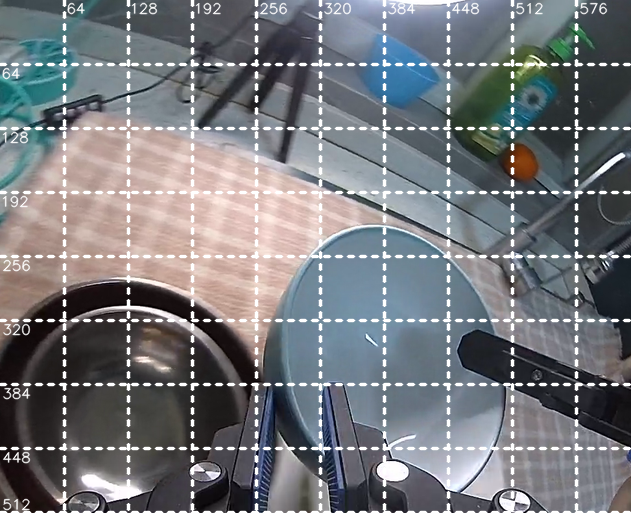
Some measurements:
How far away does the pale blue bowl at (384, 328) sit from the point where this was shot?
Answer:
~17.3 centimeters
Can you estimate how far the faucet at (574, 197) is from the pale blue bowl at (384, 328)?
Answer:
~42.2 centimeters
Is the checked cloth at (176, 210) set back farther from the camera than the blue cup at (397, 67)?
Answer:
no
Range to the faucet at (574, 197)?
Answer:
~43.8 centimeters
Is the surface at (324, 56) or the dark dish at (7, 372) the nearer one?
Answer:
the dark dish at (7, 372)
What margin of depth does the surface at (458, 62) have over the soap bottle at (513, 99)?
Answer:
~8.9 centimeters
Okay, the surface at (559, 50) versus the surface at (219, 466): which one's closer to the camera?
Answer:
the surface at (219, 466)
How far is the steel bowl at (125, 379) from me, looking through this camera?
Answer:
~18.2 centimeters
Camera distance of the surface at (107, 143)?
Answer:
~31.8 centimeters
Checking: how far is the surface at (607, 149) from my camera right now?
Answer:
~70.7 centimeters
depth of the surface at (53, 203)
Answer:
~25.8 centimeters
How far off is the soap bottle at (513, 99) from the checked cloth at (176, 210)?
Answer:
~49.0 centimeters
